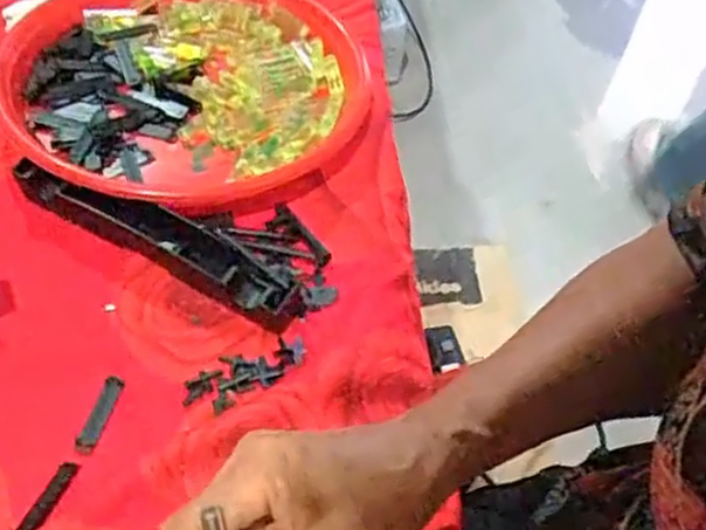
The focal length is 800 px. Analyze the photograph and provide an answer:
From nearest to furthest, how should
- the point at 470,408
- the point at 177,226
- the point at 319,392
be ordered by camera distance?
the point at 470,408 < the point at 319,392 < the point at 177,226

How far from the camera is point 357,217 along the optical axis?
0.52 m

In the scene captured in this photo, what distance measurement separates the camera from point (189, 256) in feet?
1.51

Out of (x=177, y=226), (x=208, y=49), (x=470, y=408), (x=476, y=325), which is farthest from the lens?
(x=476, y=325)

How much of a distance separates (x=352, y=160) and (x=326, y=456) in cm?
27.2

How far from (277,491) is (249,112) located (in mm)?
331

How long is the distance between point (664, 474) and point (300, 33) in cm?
44.7

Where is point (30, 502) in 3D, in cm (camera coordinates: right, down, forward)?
(-15.7, 11.6, 37.3)

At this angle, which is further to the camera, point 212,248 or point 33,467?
point 212,248

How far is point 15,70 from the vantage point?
565 mm

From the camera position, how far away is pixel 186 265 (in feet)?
1.50

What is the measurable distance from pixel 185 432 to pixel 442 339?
43.7 centimetres

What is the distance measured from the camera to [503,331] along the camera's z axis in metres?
0.89

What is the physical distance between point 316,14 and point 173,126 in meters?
0.17

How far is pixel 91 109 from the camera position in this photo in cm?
54.8

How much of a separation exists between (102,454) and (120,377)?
4.8 centimetres

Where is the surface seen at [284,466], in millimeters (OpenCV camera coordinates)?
(-26, 75, 297)

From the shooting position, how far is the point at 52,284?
46.7 cm

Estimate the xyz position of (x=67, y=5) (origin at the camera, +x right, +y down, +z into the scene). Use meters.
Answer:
(-0.217, -0.197, 0.595)

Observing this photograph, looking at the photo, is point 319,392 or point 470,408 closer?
point 470,408

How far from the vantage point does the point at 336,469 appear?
30.1 cm

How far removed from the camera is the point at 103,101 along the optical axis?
55.6 centimetres

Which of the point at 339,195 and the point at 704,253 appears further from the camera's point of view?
the point at 339,195
